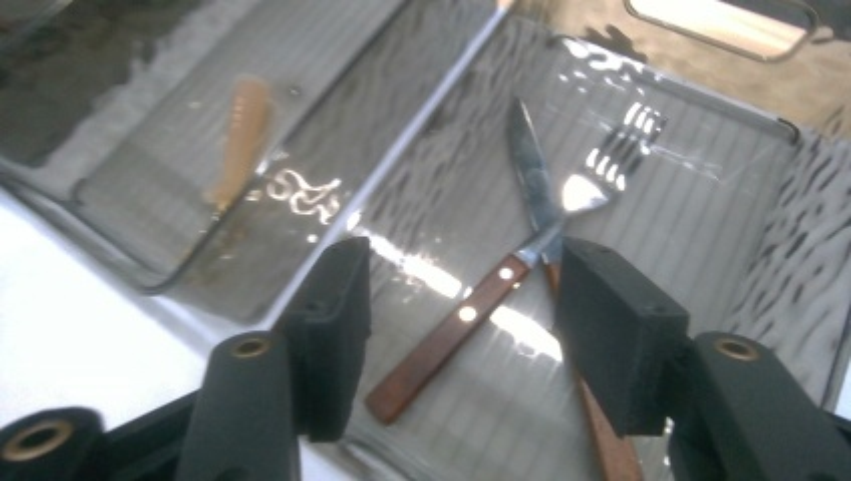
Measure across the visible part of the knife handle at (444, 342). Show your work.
Actual size: about 10.2 cm
Edges: (373, 414), (525, 263)
Size in the image = sqrt((525 - 373)^2 + (414 - 263)^2) = 214 px
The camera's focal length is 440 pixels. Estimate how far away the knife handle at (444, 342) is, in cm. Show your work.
Distance = focal length * actual size / size in the image = 440 * 10.2 / 214 = 21.0 cm
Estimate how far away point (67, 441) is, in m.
0.051
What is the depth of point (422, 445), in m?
0.196
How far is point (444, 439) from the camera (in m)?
0.197
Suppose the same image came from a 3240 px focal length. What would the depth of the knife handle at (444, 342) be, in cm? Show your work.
Distance = focal length * actual size / size in the image = 3240 * 10.2 / 214 = 154.4 cm
